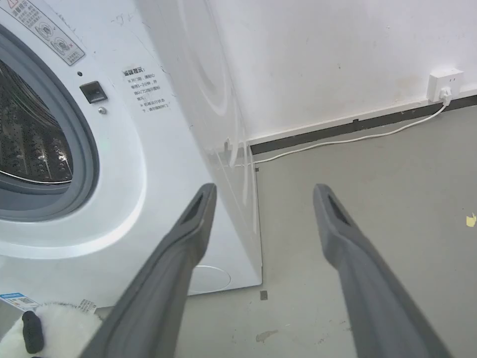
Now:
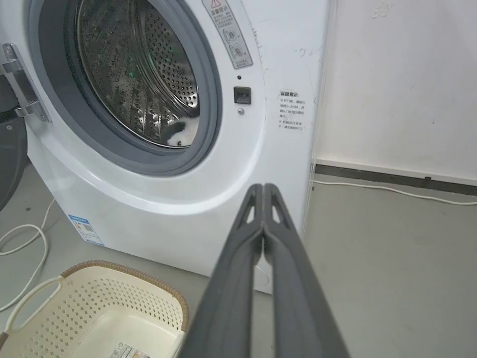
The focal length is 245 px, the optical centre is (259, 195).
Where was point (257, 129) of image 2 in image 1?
[129, 123]
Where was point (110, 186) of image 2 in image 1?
[22, 247]
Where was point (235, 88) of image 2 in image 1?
[82, 87]
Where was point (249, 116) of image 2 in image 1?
[113, 112]
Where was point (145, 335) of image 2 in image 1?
out of view
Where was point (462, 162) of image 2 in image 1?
[379, 95]
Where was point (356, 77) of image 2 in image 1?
[249, 47]
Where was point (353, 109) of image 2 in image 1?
[261, 80]
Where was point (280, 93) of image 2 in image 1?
[124, 74]
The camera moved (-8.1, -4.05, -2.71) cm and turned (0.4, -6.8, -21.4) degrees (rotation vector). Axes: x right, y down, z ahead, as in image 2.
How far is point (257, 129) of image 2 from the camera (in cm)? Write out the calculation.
Same point in image 1: (129, 123)
Lens distortion: small
Corrected for the turn = (129, 123) rotated by (-0.4, 6.8, 21.4) degrees = (196, 93)
Disparity in x = 196 - 257 = -61 px
Pixels from centre = 196 - 259 = -63 px
Depth = (focal length * move right - pixels from centre * move ahead) / disparity = (245 * (-8.1) - (-63) * (-2.71)) / (-61) = (-1984.5 - 170.73) / (-61) = -2155.23 / (-61) = 35.3 cm
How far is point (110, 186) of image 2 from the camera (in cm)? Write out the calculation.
Same point in image 1: (22, 247)
Lens distortion: too large to triangulate
Estimated depth ≈ 53.6 cm
